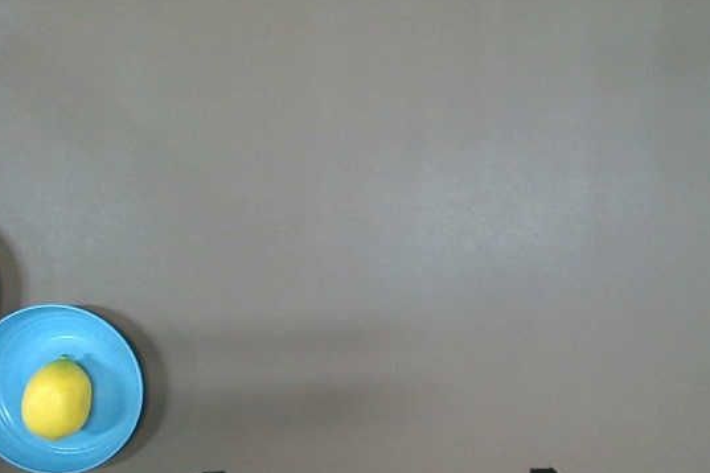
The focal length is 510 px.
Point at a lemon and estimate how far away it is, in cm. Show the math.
Pixel: (57, 397)
Endpoints: (33, 376), (82, 426)
Apparent size = sqrt((82 - 33)^2 + (426 - 376)^2) = 70 px
True size ≈ 7.4 cm
Distance from the camera = focal length * true size / apparent size = 510 * 7.4 / 70 = 53.9 cm
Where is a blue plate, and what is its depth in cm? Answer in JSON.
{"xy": [39, 333], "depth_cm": 58.9}
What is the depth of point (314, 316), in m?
0.61
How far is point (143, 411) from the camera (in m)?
0.61
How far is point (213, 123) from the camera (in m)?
0.59
